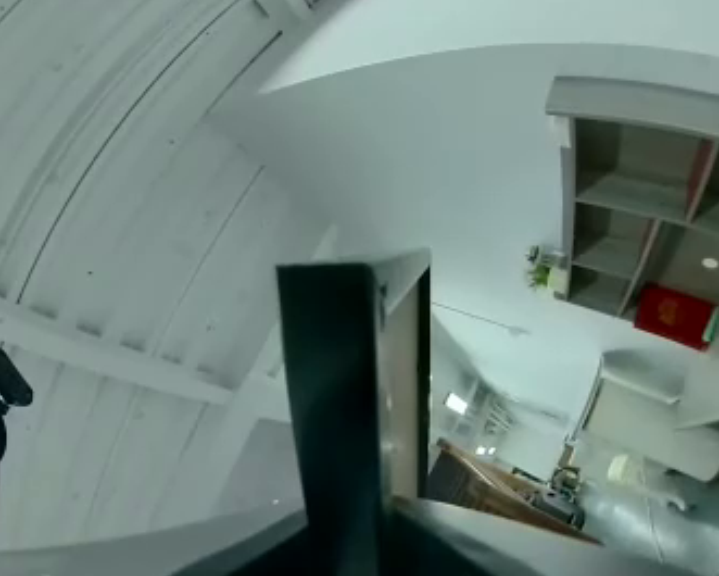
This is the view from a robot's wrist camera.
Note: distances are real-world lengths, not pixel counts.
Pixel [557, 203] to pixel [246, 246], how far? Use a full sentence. A straight line from pixel [557, 203] to pixel [246, 246] would be 5.2ft long.
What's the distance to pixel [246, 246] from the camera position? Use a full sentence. Pixel [246, 246] lies at roughly 6.2ft from the camera.
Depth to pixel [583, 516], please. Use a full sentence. From the viewpoint of this photo, pixel [583, 516] is 8.4ft away.
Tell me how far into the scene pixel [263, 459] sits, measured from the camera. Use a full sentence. Pixel [263, 459] has a depth from the camera of 7.7ft.
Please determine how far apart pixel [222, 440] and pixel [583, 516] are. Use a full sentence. Measured in 3D, the distance from pixel [222, 440] to pixel [583, 516] is 12.0ft.
